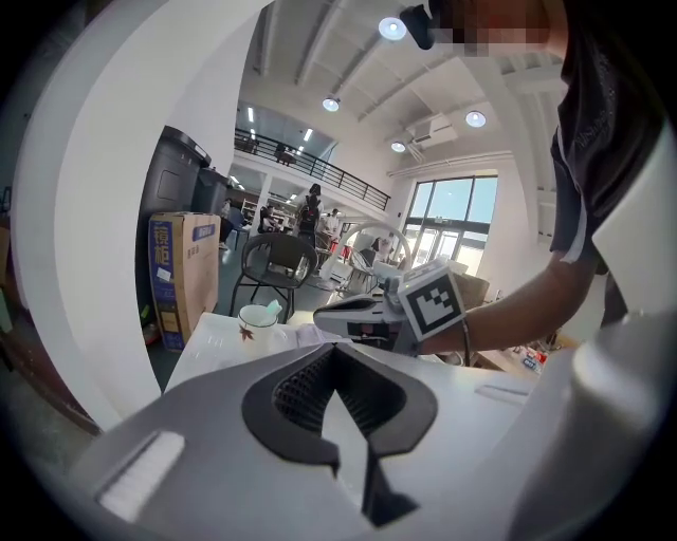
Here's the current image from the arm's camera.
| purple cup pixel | no purple cup in this image |
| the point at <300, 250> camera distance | 4 ft |
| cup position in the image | <256, 318> |
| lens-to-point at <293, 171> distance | 17 ft |
